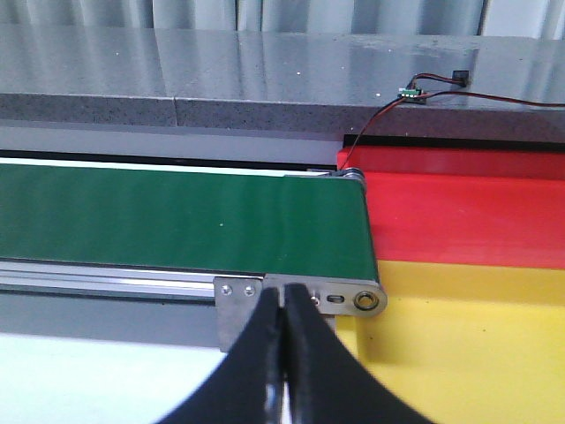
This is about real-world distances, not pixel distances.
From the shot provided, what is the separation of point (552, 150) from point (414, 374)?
1.330 ft

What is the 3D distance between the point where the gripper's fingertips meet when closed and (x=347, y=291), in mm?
174

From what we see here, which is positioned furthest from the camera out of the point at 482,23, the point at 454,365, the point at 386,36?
the point at 482,23

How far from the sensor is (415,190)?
21.12 inches

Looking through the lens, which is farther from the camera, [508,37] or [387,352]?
[508,37]

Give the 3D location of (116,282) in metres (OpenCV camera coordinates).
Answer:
(-0.112, 0.055, 0.300)

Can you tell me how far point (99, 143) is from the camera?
626mm

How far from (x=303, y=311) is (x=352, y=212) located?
270 millimetres

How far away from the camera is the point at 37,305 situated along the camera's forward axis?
363 millimetres

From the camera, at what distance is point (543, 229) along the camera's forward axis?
46.2cm

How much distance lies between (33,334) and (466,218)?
426mm

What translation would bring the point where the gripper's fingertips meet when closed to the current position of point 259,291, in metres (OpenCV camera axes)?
(-0.016, 0.028, 0.175)

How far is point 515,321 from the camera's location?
34.4 cm

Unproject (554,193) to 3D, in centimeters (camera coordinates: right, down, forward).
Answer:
(33.3, -1.1, 53.0)

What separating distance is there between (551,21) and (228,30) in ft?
2.558

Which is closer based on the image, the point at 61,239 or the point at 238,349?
the point at 238,349

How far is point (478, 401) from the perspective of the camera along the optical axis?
281 mm

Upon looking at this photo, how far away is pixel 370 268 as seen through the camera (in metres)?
0.294

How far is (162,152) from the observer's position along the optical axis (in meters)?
0.621

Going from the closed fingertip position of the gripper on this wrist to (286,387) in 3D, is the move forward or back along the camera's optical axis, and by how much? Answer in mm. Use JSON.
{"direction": "back", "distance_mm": 20}

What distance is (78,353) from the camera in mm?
319

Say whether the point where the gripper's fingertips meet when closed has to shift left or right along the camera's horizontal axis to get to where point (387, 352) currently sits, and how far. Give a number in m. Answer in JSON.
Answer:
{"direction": "right", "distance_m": 0.076}

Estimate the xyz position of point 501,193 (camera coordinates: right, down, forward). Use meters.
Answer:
(0.268, -0.010, 0.528)

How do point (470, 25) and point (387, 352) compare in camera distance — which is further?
point (470, 25)

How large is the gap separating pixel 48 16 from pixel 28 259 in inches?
43.75

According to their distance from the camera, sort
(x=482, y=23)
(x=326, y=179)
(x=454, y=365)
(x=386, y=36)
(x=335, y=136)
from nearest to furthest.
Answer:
(x=454, y=365) → (x=326, y=179) → (x=335, y=136) → (x=386, y=36) → (x=482, y=23)

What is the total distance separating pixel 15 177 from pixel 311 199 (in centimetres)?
28.2
